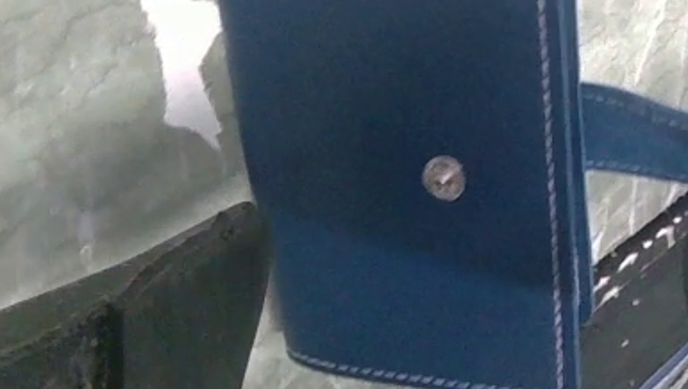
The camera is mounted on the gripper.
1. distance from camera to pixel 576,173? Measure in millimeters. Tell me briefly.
Relative to the camera, pixel 576,173 sits at a depth of 140 mm.
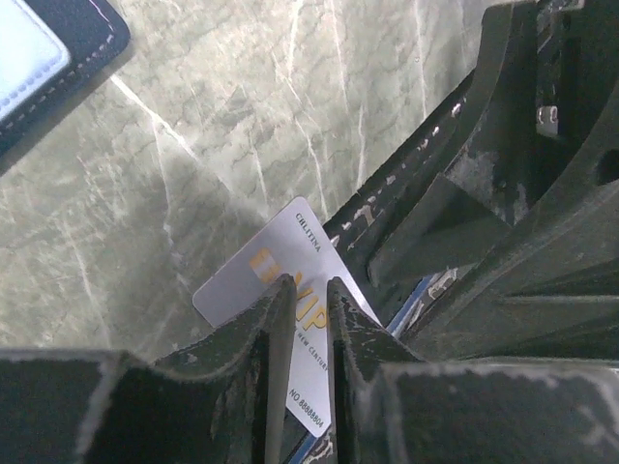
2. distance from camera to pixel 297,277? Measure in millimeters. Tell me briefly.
Relative to the camera, pixel 297,277 sits at a depth of 156 mm.
